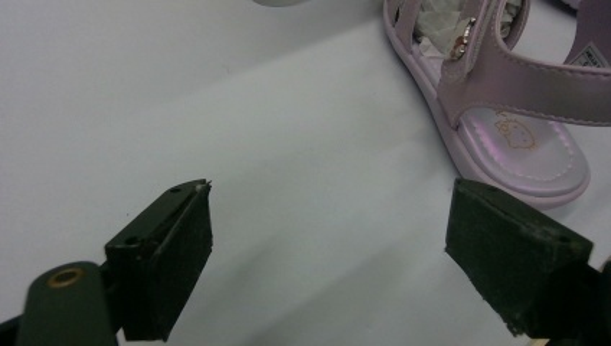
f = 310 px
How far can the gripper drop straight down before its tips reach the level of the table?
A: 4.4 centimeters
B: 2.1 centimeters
B: 2.1 centimeters
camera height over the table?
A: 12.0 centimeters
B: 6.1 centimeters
A: 12.0 centimeters
